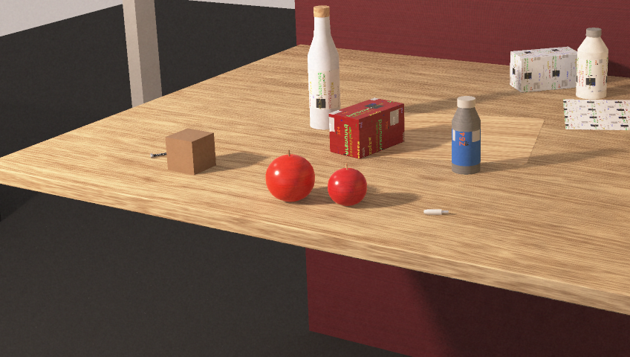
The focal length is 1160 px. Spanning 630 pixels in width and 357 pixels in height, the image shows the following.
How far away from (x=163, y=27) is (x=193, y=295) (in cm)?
403.3

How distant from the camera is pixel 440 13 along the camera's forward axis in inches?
106.41

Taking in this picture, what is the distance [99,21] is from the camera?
751.7 cm

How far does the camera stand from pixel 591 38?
91.84 inches

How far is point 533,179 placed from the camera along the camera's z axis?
6.268ft

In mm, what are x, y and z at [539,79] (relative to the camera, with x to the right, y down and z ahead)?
(469, -207, 2421)

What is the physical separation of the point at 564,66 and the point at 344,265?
36.06 inches

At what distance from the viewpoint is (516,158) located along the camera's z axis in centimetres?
201.4

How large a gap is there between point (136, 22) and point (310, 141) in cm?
265.3

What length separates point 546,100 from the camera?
2.358 m

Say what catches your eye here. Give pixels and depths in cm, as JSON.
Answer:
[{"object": "block", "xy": [190, 151], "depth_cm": 198.6}, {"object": "bottle", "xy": [592, 66], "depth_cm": 233.4}]

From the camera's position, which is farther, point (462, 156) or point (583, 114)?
point (583, 114)

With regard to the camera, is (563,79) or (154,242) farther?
(154,242)

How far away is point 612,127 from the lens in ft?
7.108

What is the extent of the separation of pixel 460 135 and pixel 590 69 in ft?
1.761

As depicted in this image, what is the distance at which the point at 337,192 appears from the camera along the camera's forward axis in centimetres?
180.0

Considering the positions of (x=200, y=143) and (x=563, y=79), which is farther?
(x=563, y=79)

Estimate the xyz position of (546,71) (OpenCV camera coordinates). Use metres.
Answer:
(0.483, -0.224, 2.418)
